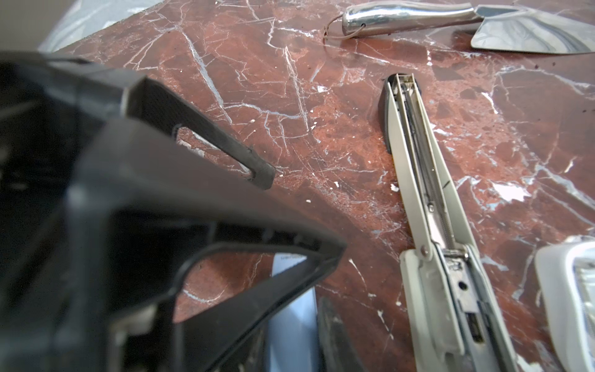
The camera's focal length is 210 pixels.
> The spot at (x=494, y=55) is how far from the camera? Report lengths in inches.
Approximately 8.8 in
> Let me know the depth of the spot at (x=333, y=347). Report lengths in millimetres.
Approximately 64 mm
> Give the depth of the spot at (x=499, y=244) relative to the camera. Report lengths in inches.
Approximately 5.2 in
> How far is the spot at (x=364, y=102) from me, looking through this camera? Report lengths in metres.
Approximately 0.205 m
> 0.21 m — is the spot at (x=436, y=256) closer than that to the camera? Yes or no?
Yes
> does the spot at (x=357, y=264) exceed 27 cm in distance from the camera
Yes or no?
No
